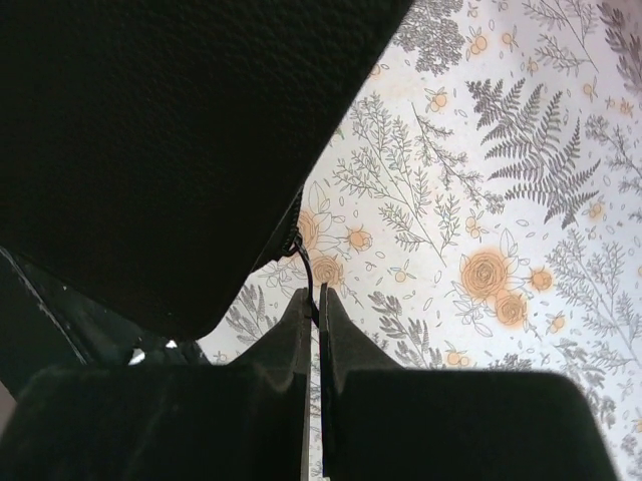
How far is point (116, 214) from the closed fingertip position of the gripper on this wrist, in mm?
77

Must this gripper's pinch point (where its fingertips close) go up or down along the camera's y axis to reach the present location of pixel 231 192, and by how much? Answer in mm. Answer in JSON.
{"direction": "up", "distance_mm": 31}

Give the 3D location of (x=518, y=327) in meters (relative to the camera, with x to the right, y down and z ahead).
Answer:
(0.176, 0.074, 0.351)

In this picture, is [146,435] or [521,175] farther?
[521,175]

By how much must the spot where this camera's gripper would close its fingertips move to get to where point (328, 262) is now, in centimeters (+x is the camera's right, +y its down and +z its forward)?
(0.7, -0.5, 17.0)

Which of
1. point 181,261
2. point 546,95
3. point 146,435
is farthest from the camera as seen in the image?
point 546,95

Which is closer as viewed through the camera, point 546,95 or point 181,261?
point 181,261

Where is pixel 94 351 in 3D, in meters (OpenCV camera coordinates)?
(-0.172, 0.081, 0.297)

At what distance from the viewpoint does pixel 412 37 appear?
0.316 m

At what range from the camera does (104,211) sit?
95 millimetres

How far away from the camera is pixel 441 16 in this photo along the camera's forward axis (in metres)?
0.318

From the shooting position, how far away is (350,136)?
314 mm

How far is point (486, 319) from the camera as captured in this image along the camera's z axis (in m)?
0.345

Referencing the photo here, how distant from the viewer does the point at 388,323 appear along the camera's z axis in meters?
0.331

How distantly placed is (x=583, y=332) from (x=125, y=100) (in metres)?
0.414

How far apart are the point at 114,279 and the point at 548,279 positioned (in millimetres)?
359

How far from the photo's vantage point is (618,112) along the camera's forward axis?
0.350 m

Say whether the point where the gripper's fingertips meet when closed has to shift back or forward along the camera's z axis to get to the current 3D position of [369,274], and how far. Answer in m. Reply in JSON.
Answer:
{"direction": "forward", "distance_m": 0.176}

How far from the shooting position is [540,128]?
33.9 centimetres

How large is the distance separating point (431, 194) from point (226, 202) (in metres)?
0.265

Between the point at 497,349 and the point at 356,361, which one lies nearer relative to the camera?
the point at 356,361

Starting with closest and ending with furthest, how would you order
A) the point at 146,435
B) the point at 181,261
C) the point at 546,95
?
the point at 146,435, the point at 181,261, the point at 546,95

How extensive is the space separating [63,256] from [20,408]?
0.082 m

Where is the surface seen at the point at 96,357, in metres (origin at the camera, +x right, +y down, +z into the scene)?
(-0.171, 0.086, 0.298)

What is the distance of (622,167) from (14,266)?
1.669 feet

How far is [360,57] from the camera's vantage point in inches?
2.94

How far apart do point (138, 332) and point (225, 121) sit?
266 millimetres
